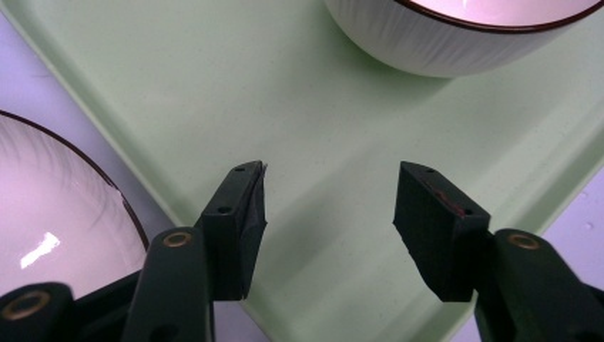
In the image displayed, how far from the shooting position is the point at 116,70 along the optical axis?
0.21 meters

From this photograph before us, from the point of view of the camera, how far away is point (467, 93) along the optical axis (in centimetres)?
25.0

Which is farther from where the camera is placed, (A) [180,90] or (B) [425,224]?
(A) [180,90]

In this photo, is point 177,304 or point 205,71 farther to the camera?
point 205,71

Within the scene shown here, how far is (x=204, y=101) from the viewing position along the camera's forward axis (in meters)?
0.21

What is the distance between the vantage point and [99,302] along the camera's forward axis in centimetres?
6.8

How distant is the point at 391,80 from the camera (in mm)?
241

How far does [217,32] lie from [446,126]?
18.8cm

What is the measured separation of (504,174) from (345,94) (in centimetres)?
14.5

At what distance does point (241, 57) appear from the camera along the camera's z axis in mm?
221

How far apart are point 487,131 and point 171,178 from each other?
24.3 centimetres

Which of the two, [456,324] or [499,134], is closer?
[456,324]

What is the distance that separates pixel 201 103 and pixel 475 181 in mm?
212

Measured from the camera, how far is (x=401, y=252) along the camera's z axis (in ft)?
0.68

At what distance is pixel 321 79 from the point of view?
0.23 m

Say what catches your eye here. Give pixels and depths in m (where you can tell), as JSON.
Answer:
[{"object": "tray", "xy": [214, 86], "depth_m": 0.213}, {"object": "bowl", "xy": [455, 36]}]

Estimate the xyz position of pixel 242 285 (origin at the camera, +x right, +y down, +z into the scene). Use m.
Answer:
(-0.016, 0.031, 0.084)

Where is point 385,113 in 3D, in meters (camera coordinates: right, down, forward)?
(0.063, -0.044, 0.233)
